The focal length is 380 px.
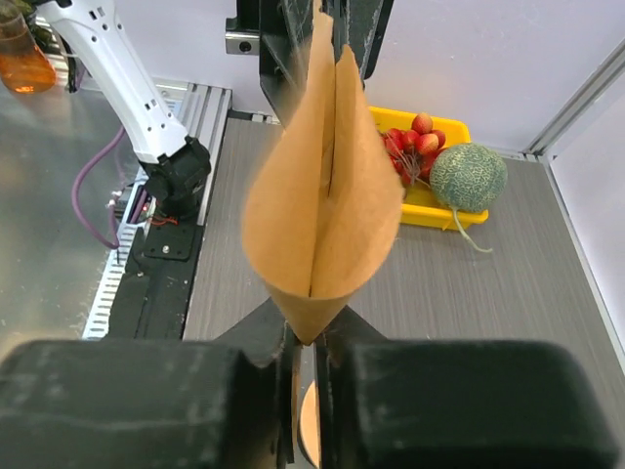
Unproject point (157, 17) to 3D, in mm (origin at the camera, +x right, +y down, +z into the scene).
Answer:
(-282, -391, 682)

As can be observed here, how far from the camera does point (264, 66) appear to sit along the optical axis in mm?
192

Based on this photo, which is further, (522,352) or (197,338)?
(197,338)

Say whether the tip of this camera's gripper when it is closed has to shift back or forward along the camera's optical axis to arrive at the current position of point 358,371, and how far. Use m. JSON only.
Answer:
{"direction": "back", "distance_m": 0.115}

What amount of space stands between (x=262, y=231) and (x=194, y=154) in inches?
19.97

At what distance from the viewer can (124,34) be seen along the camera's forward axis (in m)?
0.435

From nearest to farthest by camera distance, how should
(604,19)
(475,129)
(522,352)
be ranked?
(522,352), (604,19), (475,129)

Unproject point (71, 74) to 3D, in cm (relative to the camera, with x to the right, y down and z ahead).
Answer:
(-46.7, -30.7, 72.9)

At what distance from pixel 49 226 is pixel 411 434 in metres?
0.696

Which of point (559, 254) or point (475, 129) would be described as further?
point (475, 129)

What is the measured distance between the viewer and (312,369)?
1.778 ft

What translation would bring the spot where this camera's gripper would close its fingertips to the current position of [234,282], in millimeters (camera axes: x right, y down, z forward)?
(-119, 57, 441)

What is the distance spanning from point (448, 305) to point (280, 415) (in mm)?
621

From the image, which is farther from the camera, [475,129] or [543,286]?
[475,129]

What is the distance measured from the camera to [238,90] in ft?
2.659

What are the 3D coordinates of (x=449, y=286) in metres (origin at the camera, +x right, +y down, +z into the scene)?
(0.231, 0.090, 0.651)

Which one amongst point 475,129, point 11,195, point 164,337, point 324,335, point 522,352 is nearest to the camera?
point 522,352

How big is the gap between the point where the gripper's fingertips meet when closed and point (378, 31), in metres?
0.128

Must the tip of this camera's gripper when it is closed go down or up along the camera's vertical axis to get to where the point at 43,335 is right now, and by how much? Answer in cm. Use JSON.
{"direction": "down", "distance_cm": 11.7}

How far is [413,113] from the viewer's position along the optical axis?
2.518 ft

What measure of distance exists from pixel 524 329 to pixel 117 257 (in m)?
0.663

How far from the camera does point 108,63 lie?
0.424 meters

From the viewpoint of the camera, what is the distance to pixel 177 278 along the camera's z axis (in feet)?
1.892

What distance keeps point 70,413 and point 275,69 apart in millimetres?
188

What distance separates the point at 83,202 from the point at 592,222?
0.934 metres

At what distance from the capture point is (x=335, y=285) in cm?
6.6

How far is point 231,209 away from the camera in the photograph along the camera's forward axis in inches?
25.95
